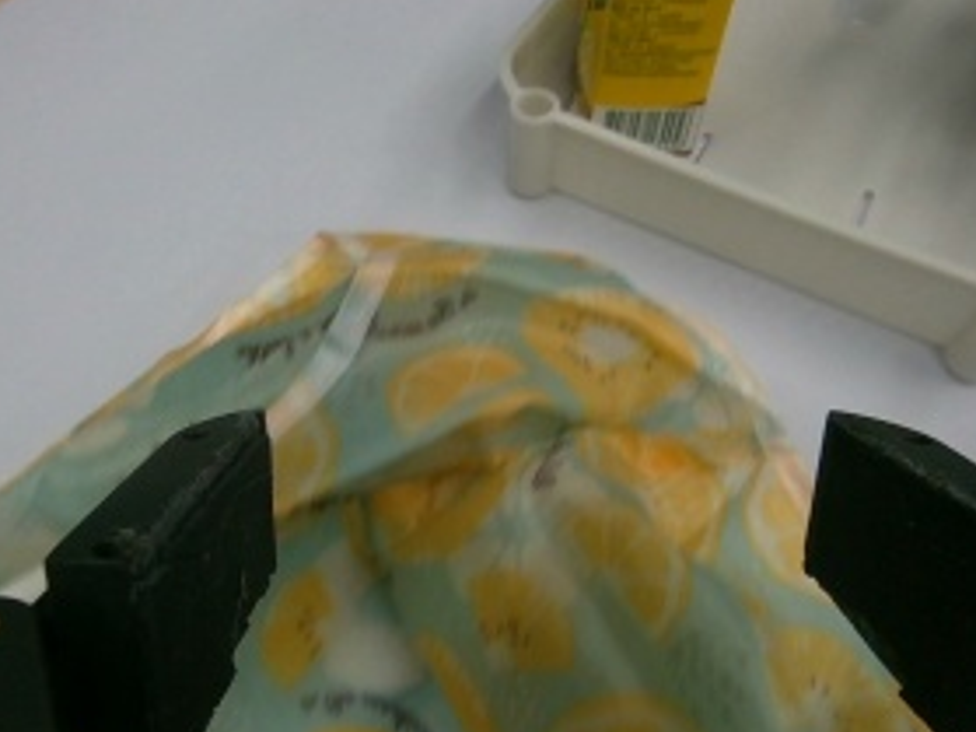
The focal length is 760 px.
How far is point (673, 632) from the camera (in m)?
0.145
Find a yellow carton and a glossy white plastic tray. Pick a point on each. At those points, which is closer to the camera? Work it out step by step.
Yellow carton: at (652, 29), depth ≈ 24.6 cm
Glossy white plastic tray: at (879, 180), depth ≈ 28.7 cm
Depths: 24.6 < 28.7
Closer: yellow carton
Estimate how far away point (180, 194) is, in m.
0.284
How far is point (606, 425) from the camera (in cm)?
19.1
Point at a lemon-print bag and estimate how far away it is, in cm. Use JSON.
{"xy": [550, 649], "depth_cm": 15.9}
